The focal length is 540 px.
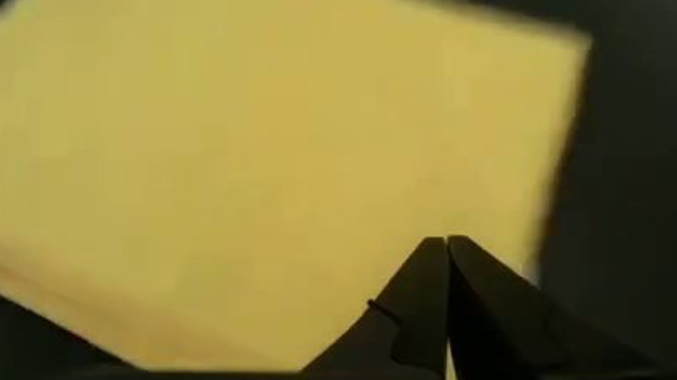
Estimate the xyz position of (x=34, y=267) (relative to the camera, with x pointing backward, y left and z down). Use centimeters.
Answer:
(-15.4, 8.1, 2.1)

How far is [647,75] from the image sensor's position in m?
0.181

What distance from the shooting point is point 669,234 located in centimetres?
15.0

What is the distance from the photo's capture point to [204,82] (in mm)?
186

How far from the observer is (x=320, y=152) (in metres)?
0.169

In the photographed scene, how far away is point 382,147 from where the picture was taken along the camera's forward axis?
0.169m

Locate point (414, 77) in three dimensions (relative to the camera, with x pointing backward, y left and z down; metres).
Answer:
(-0.183, -0.026, -0.039)

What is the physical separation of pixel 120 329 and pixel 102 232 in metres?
0.030

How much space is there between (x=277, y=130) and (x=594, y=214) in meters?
0.100

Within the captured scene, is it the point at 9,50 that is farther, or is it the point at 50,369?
the point at 9,50

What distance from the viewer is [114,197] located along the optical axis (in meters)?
0.164

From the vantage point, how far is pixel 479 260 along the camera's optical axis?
0.296ft

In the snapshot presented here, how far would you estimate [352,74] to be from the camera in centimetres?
18.5

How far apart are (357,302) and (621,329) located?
0.229 feet

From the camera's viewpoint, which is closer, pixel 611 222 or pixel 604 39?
pixel 611 222

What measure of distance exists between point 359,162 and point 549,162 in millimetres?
59

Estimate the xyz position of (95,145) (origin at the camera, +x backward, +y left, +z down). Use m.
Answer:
(-0.174, 0.074, -0.014)

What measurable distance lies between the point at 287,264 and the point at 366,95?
6.4 cm

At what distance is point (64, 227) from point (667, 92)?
0.197 metres

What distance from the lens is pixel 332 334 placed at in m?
0.139

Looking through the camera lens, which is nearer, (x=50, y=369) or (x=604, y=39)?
(x=50, y=369)
